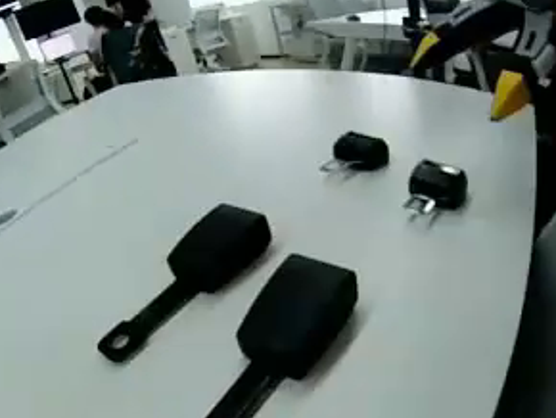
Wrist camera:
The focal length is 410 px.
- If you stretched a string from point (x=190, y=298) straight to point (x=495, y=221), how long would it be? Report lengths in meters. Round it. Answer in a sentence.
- The Euclidean distance from point (x=190, y=298) to point (x=495, y=221) measures 0.27 meters.
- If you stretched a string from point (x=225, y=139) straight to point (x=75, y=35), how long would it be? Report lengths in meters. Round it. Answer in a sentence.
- The Euclidean distance from point (x=225, y=139) to point (x=75, y=35) measures 4.02 meters.
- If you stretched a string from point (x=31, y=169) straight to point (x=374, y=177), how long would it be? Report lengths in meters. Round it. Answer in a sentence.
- The Euclidean distance from point (x=31, y=169) to point (x=374, y=177) measures 0.62 meters.
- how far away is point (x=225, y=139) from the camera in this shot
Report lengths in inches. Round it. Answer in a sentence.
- The camera is separated from point (x=225, y=139) by 22 inches.
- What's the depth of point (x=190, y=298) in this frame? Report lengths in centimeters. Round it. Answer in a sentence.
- The camera sees point (x=190, y=298) at a depth of 28 centimeters.
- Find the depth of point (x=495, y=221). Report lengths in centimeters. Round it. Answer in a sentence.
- From the viewpoint of this photo, point (x=495, y=221) is 32 centimeters away.
